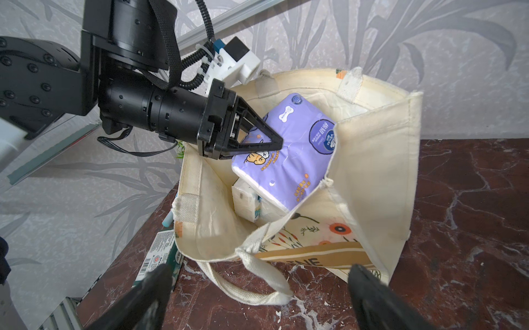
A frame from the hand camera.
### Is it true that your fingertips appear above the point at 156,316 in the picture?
yes

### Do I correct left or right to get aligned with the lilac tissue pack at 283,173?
right

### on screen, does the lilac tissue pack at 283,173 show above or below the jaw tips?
above

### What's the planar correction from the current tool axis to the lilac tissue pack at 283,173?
right: 3.1 centimeters, down: 2.6 centimeters

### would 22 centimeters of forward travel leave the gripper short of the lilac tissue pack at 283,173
no

